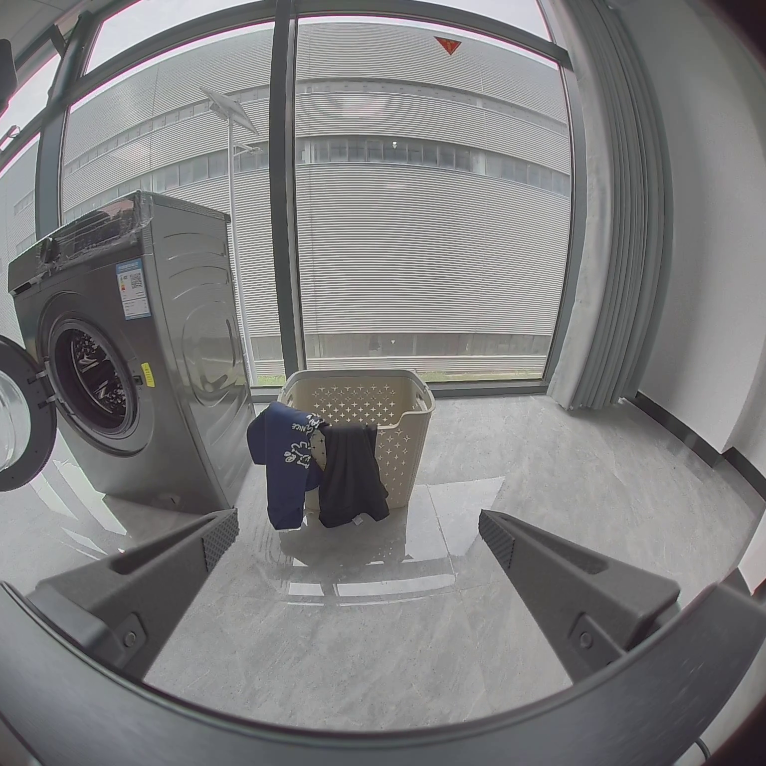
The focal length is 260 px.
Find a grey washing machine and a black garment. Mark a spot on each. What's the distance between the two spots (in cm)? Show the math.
Grey washing machine: pixel (123, 299), depth ≈ 38.7 cm
Black garment: pixel (352, 487), depth ≈ 59.1 cm
Difference in the image plane ≈ 60.8 cm
Depth difference = 59.1 − 38.7 = 20.4 cm
Distance = √(difference in the image plane² + depth difference²) = √(60.8² + 20.4²) = 64.1 cm
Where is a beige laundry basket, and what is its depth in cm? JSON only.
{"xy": [396, 400], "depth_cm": 81.8}
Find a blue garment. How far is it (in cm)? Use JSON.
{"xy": [279, 435], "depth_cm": 55.2}
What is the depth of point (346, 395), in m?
0.81
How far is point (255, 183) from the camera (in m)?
0.90
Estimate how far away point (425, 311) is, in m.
1.22
